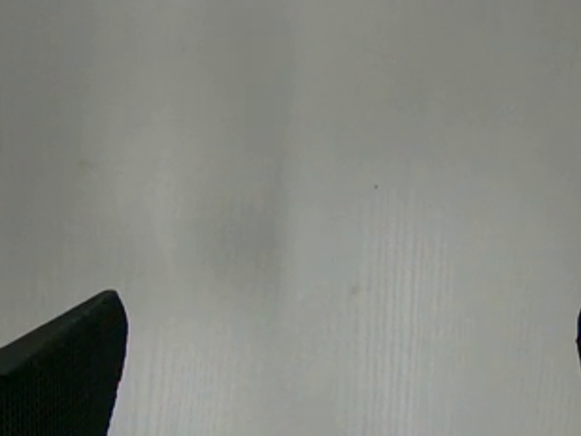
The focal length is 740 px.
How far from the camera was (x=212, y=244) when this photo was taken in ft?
1.138

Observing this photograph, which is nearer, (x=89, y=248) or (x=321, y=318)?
(x=89, y=248)

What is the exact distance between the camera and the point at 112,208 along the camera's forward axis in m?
0.337

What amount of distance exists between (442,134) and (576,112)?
0.265ft

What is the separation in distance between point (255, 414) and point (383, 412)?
6.5cm

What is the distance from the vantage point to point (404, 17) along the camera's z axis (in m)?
0.364

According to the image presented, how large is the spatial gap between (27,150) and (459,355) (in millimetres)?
228

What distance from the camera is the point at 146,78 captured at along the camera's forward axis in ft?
1.109

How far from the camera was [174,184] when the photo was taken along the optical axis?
1.123 ft

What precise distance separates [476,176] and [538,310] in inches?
3.19

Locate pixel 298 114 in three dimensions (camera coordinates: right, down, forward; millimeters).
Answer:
(5, -49, 354)

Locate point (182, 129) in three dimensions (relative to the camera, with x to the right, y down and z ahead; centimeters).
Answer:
(-4.8, -4.0, 34.2)

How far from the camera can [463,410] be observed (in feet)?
1.243

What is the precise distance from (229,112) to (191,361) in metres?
0.116

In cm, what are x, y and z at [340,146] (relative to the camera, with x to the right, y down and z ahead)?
(2.5, -3.5, 35.9)

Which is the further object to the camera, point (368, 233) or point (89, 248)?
point (368, 233)

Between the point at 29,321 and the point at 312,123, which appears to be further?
the point at 312,123

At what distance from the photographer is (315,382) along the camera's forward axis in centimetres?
36.1

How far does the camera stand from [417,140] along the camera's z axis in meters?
0.368

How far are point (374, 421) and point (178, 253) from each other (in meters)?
0.128

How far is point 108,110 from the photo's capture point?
1.099 ft
